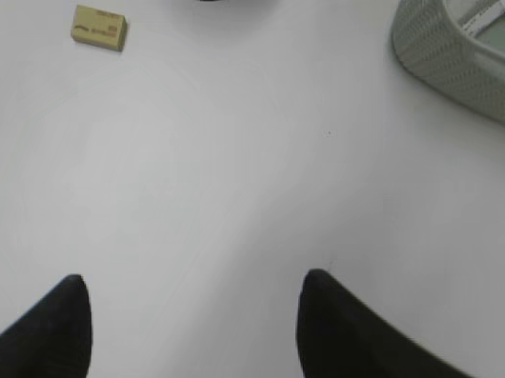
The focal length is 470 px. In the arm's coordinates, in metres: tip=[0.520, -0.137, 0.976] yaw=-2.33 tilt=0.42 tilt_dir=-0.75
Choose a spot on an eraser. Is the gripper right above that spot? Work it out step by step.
Eraser: at (97, 28)
Spot straight below the gripper: (194, 247)
Error right in the image ≈ -0.061 m
Error up in the image ≈ 0.143 m
Image right, in the arm's axes = (cos(yaw), sin(yaw)) = (cos(-2.33), sin(-2.33)) = (-0.688, -0.725)
Image up, in the arm's axes = (-sin(yaw), cos(yaw)) = (0.725, -0.688)
Move = error right · image right + error up · image up = -0.061 · (-0.688, -0.725) + 0.143 · (0.725, -0.688) = (0.146, -0.054) m
Target = tip + move = (0.520, -0.137) + (0.146, -0.054) = (0.666, -0.191) m
Length of the move = √(0.146² + (-0.054)²) = 0.156 m
Lined up (within 0.02 m)? 0.156 ≥ 0.02, so no
